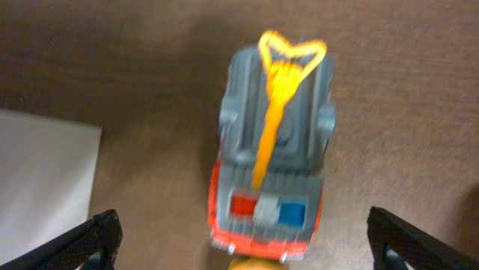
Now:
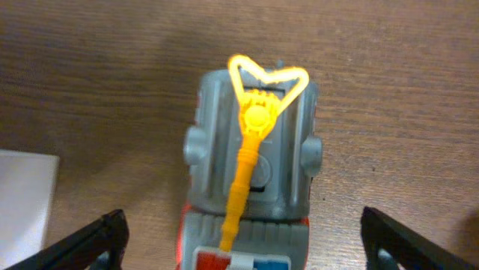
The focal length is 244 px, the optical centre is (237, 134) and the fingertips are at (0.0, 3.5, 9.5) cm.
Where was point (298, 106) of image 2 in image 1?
[315, 77]
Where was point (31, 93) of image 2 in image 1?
[79, 74]
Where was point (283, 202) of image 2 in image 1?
[302, 156]
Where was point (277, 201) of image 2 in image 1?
[297, 154]
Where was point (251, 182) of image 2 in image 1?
[275, 138]
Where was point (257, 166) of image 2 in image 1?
[281, 125]
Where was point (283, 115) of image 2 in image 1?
[303, 85]
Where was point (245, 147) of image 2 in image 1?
[271, 108]
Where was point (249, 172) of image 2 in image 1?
[275, 128]
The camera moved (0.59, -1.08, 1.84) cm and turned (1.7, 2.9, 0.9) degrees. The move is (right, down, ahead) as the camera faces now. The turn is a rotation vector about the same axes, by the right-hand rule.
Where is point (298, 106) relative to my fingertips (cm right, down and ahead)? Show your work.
In image 1: (315, 77)
Lens distortion: small
Corrected for the turn = (315, 77) rotated by (-1.7, -2.9, -0.9) degrees = (300, 84)
Shift in y = 84 - 106 = -22 px
Pixels from centre = 84 - 134 = -50 px
Depth = (focal length · move down - pixels from centre · move ahead) / shift = (244 · (-1.08) - (-50) · 1.84) / (-22) = (-263.52 - (-92)) / (-22) = -171.52 / (-22) = 7.8 cm
Right of the camera = (x - centre x) · depth / focal length = (298 - 237) · 7.8 / 244 = 1.9 cm
Down from the camera = (y - centre y) · depth / focal length = (106 - 134) · 7.8 / 244 = -0.9 cm
Offset = (right, down, depth) - fingertips = (1.9, -0.9, 7.8) - (0.0, 3.5, 9.5) = (1.9, -4.4, -1.7) cm
Is that point where the fingertips would close? no
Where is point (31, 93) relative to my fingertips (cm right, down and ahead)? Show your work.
In image 1: (79, 74)
Lens distortion: small
Corrected for the turn = (79, 74) rotated by (-1.7, -2.9, -0.9) degrees = (61, 82)
Shift in x = 61 - 31 = 30 px
Pixels from centre = 61 - 237 = -176 px
Depth = (focal length · move right - pixels from centre · move ahead) / shift = (244 · 0.59 - (-176) · 1.84) / 30 = (143.96 - (-323.84)) / 30 = 467.8 / 30 = 15.6 cm
Right of the camera ≈ -13.4 cm
Down from the camera ≈ -2.6 cm
Offset = (right, down, depth) - fingertips = (-13.4, -2.6, 15.6) - (0.0, 3.5, 9.5) = (-13.4, -6.1, 6.1) cm
Is that point where the fingertips would close? no
